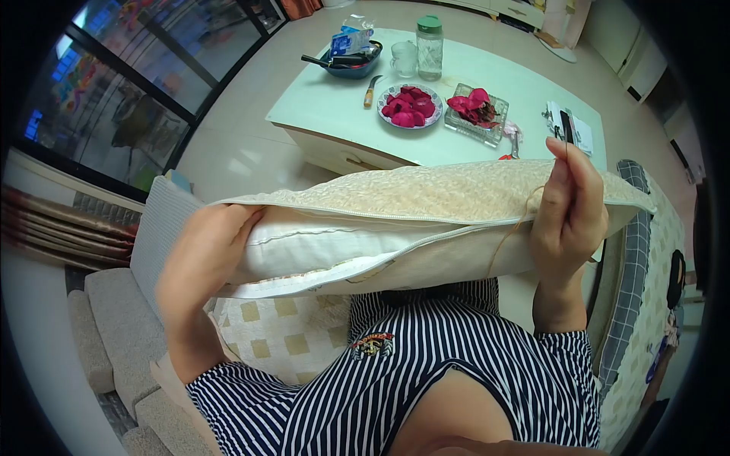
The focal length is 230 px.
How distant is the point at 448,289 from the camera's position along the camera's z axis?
50.6cm

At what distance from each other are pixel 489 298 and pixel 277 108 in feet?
3.10

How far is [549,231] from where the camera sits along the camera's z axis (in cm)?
13.2

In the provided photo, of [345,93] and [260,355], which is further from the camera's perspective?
[345,93]

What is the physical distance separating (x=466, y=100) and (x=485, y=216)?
1.897 ft

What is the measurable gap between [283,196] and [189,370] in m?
0.25

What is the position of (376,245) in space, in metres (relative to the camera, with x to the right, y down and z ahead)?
(0.018, 0.009, 0.207)

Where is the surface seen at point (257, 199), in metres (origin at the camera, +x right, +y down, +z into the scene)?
(-0.096, -0.036, 0.213)

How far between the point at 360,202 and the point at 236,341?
0.70 metres

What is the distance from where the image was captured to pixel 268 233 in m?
0.23

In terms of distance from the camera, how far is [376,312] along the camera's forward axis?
1.751 feet

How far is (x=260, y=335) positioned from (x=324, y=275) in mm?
570

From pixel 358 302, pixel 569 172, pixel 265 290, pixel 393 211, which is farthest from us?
pixel 358 302

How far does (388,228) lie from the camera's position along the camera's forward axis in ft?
0.66

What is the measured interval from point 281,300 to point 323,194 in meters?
0.50

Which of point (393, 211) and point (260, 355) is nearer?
point (393, 211)

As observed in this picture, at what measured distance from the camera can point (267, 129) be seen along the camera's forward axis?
6.139ft

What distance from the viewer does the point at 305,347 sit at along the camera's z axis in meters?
0.61

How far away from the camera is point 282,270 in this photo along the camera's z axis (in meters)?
0.24

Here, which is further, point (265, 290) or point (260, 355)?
point (260, 355)

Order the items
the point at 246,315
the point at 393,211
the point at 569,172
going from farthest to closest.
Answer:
the point at 246,315 → the point at 393,211 → the point at 569,172

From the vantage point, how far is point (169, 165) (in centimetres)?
154.3

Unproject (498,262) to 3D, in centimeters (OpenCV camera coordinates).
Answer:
(13.9, 2.7, 19.5)
